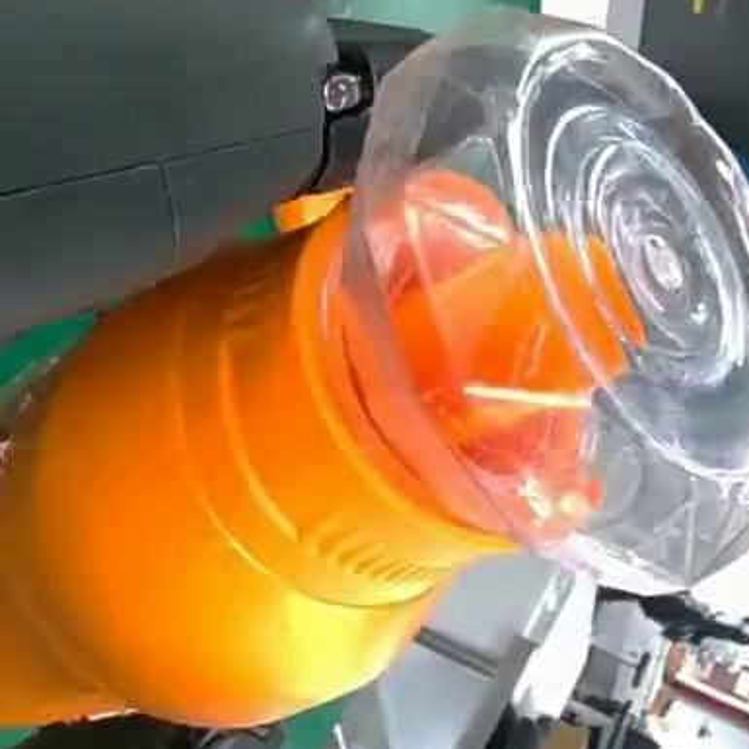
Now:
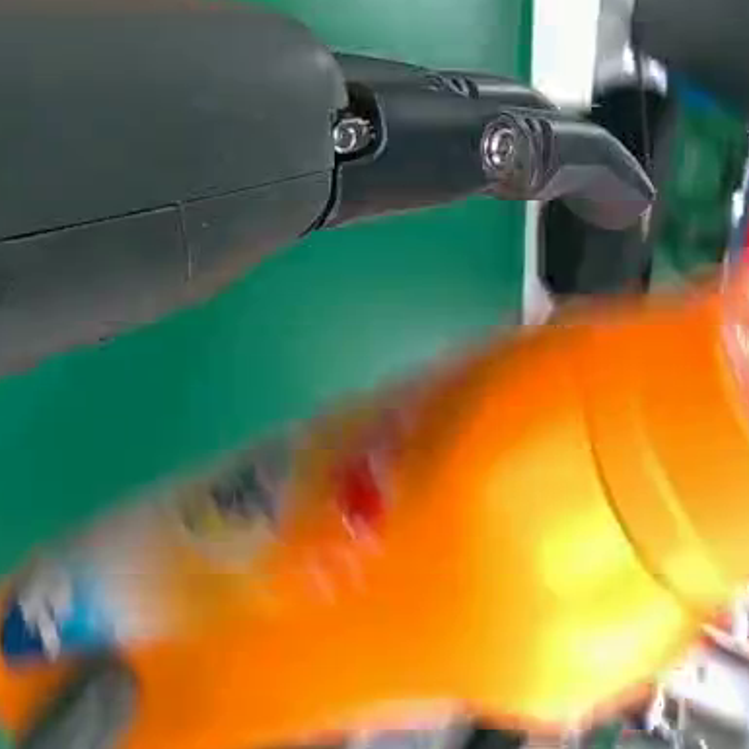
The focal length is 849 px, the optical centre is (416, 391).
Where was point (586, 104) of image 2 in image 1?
hidden
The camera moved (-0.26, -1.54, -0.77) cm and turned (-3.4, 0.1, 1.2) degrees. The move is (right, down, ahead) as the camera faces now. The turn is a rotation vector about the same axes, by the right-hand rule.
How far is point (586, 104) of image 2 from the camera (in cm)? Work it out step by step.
Same point in image 1: hidden, so can't triangulate
Estimated depth ≈ 95.9 cm
